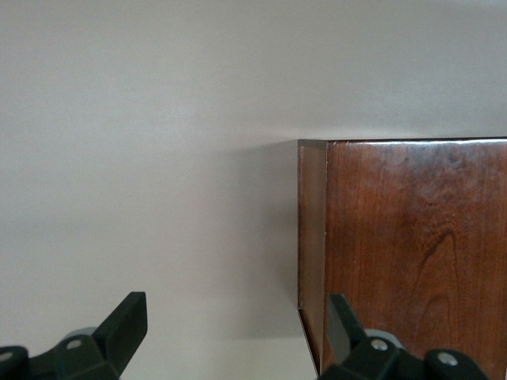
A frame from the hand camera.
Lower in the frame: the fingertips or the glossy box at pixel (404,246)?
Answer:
the fingertips
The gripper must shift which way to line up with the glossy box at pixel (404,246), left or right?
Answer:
right
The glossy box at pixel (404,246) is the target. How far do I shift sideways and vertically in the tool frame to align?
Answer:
19.8 cm to the right, 2.5 cm down
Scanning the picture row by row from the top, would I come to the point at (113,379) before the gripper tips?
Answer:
no
